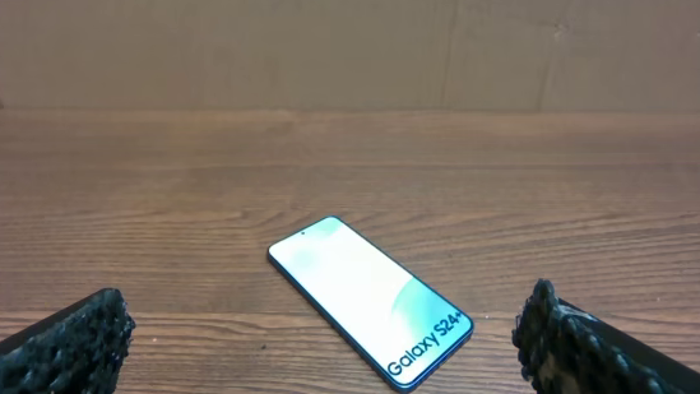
can u tell if the phone seen at 370,299 is left or right of gripper
Answer in JSON.
=> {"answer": "right"}
Compute the distance along the gripper's forward axis from the finger tips to the phone seen at 370,299. [cm] Round it. Answer in JSON.
=> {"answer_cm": 15}
